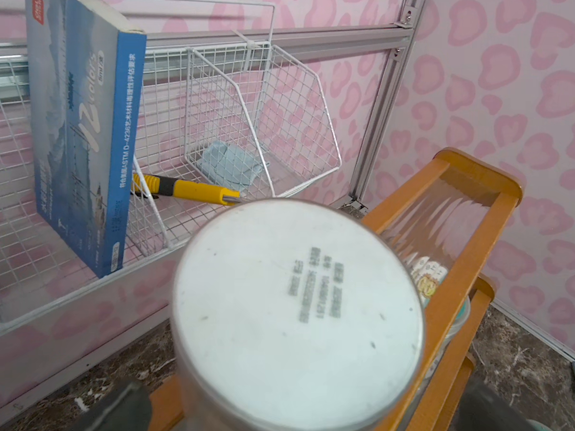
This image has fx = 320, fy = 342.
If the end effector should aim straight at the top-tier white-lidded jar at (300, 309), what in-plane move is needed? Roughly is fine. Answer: 0.00 m left, 0.02 m up
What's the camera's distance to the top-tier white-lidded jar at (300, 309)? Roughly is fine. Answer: roughly 0.10 m
